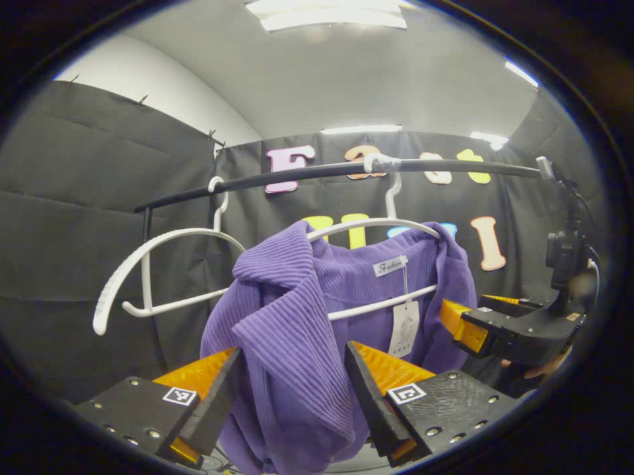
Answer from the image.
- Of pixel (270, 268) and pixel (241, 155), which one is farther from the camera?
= pixel (241, 155)
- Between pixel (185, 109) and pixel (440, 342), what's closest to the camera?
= pixel (440, 342)
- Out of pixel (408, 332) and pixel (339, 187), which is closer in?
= pixel (408, 332)
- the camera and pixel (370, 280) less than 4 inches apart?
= no
